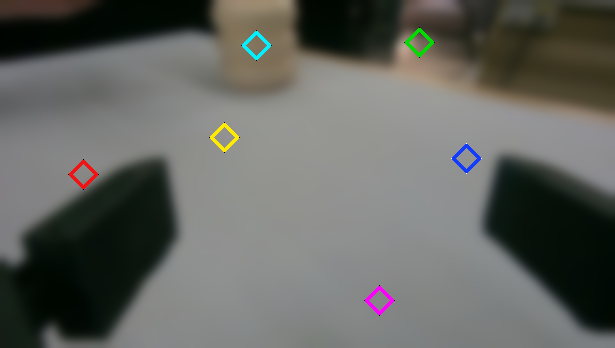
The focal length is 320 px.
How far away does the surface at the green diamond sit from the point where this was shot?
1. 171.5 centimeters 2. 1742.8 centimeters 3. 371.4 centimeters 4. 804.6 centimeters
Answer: 3
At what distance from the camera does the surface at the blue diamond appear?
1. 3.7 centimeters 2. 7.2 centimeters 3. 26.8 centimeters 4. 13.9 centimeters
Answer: 3
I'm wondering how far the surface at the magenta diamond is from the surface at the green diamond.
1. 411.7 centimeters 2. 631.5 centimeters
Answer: 1
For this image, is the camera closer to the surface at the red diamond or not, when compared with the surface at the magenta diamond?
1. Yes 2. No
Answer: 2
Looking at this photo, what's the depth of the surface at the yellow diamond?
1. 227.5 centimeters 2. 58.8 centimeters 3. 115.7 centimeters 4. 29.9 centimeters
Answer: 4
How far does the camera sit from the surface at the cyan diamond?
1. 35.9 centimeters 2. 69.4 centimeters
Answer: 1
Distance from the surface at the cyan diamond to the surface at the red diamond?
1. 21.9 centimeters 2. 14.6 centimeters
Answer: 1
